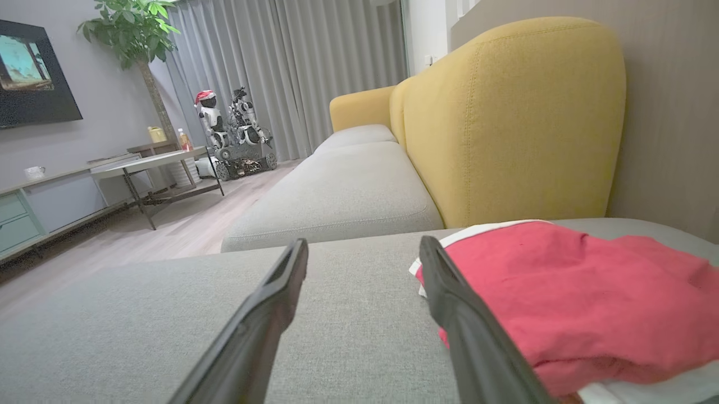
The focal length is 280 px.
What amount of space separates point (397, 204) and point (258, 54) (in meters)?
3.602

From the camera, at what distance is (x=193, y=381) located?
57 mm

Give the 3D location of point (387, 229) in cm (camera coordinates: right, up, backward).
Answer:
(6.3, -1.2, -62.6)

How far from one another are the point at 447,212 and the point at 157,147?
2997 mm

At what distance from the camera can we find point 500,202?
0.539 meters

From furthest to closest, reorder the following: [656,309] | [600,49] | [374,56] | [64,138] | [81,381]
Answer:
[374,56] → [64,138] → [600,49] → [81,381] → [656,309]

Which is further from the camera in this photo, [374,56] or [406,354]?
[374,56]

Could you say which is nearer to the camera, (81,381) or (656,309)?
(656,309)

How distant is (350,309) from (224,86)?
4079 millimetres

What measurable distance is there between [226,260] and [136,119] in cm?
339.3

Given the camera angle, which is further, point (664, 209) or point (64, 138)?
point (64, 138)

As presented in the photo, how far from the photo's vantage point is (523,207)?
0.538 meters

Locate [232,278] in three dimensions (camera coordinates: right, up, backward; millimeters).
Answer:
(-184, -78, -397)

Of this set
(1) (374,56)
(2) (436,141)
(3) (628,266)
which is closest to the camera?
(3) (628,266)

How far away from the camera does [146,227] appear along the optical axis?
2015mm

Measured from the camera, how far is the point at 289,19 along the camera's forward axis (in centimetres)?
320.3

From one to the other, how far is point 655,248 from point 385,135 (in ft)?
5.741

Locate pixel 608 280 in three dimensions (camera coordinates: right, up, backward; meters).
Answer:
(0.183, -0.041, -0.199)

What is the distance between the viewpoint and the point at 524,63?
1.466 feet

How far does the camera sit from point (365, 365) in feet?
0.746

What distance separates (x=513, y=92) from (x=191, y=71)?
418.5 cm

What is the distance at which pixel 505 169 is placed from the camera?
0.512 m

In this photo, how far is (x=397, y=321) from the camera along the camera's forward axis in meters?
0.263
